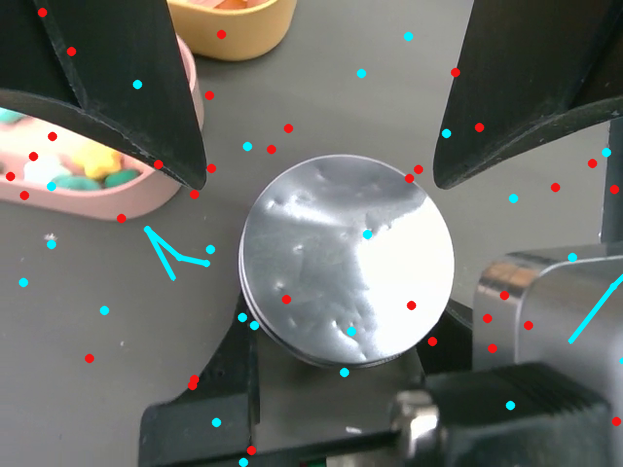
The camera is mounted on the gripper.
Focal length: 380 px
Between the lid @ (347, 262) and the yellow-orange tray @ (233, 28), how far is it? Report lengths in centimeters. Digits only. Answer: 15.5
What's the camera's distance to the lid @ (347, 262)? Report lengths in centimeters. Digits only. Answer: 14.2
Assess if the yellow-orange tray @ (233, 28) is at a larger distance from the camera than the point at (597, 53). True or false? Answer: True
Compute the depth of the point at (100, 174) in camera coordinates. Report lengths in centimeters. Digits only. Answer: 19.6
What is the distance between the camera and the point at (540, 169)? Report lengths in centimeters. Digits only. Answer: 24.3
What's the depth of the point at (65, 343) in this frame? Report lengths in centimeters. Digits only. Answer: 18.6
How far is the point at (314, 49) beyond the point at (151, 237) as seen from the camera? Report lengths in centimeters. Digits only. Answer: 4.7
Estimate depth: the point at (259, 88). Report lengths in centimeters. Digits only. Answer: 24.0
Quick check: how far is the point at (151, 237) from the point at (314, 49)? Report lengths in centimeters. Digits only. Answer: 16.0
